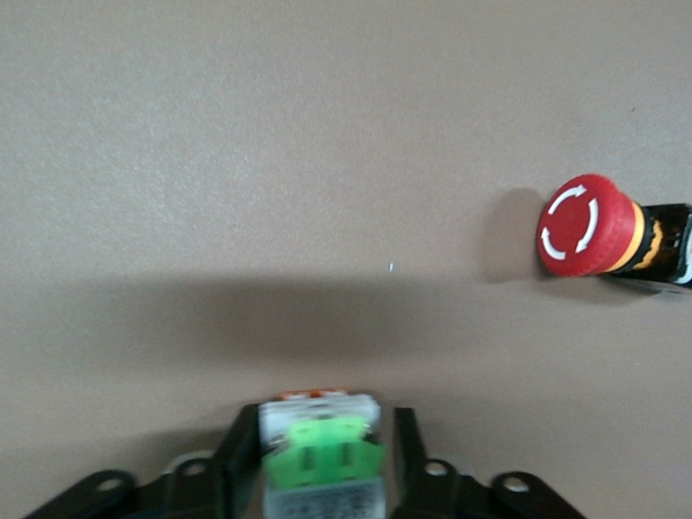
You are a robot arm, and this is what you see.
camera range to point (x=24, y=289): 13.6 cm
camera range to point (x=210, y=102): 14.4 cm
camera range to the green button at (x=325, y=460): 13.5 cm
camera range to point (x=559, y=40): 16.9 cm
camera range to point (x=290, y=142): 15.0 cm
